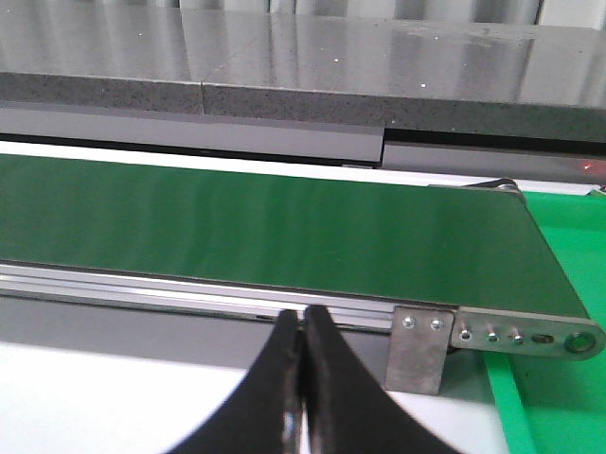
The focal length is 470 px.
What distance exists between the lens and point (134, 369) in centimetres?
31.7

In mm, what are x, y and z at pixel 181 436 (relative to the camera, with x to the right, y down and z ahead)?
(-69, 129, 275)

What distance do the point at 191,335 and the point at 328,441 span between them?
0.975 feet

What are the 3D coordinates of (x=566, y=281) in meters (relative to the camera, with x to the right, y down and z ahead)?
(0.165, 0.040, 0.291)

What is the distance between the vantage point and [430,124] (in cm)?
54.6

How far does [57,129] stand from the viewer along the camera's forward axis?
627mm

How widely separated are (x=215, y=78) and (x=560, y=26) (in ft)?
2.713

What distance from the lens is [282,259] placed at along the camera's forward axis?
0.303 m

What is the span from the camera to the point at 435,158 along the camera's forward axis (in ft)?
1.919

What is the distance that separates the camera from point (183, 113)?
0.578 meters

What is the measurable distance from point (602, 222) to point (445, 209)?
0.213m

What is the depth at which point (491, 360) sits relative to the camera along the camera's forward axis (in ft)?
0.938

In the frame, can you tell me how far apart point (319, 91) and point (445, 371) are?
348 millimetres

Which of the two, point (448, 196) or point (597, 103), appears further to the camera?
point (597, 103)

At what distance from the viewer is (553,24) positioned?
1034 mm

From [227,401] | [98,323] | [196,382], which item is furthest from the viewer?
[98,323]

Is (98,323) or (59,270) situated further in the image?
(98,323)

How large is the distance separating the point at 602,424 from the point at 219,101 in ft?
1.569

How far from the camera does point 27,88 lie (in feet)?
1.939

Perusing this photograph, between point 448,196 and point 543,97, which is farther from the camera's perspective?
point 543,97

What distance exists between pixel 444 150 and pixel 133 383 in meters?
0.439

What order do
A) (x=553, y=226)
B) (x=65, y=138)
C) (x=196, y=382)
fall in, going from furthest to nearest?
(x=65, y=138) > (x=553, y=226) > (x=196, y=382)

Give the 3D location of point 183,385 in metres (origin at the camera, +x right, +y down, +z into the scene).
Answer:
(-0.076, 0.111, 0.306)
